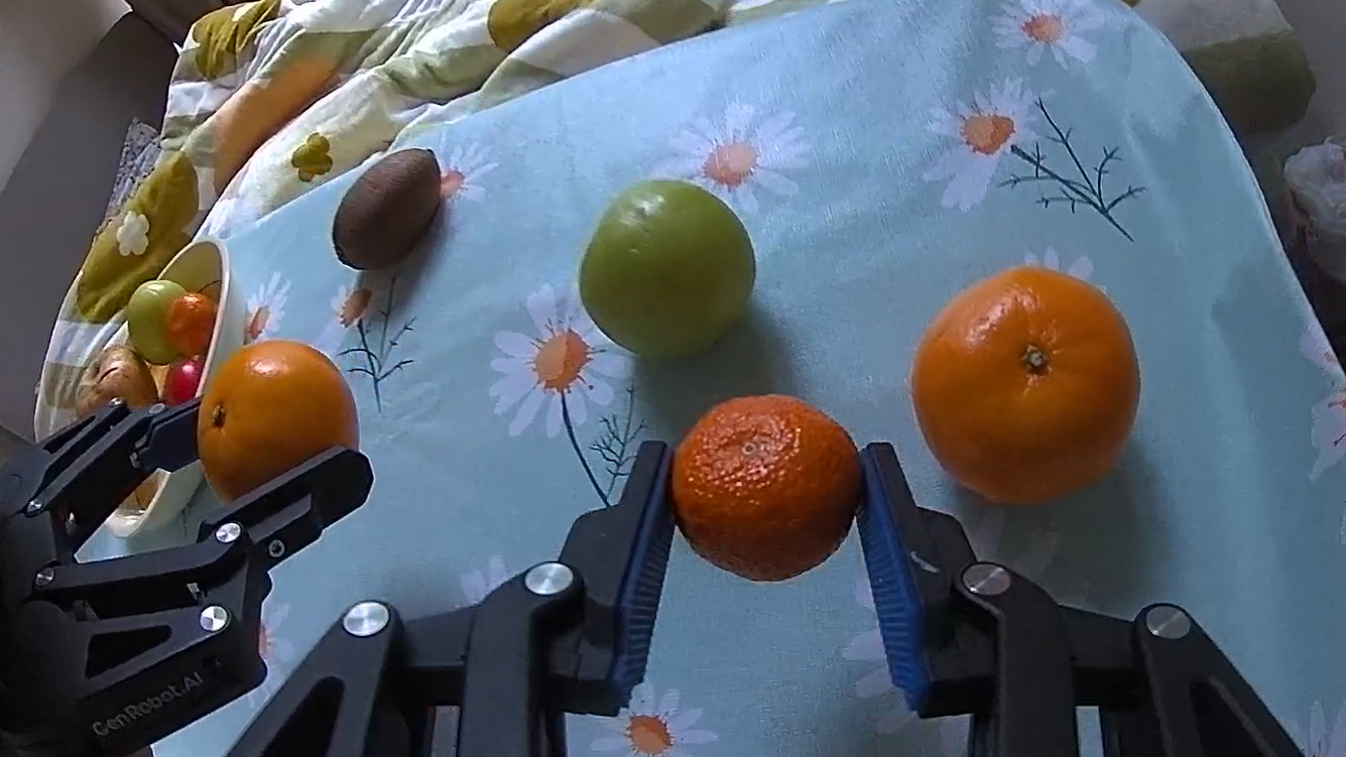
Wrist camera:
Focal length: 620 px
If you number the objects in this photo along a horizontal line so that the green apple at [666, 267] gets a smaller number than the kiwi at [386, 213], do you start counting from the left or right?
right
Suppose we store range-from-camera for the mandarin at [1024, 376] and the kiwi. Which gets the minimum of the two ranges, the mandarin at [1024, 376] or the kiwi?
the mandarin
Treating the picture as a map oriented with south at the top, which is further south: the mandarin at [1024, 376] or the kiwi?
the kiwi
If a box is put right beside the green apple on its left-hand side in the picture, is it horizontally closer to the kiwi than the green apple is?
yes
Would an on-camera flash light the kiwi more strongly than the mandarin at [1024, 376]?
no
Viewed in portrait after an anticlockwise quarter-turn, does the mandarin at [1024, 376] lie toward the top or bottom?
top
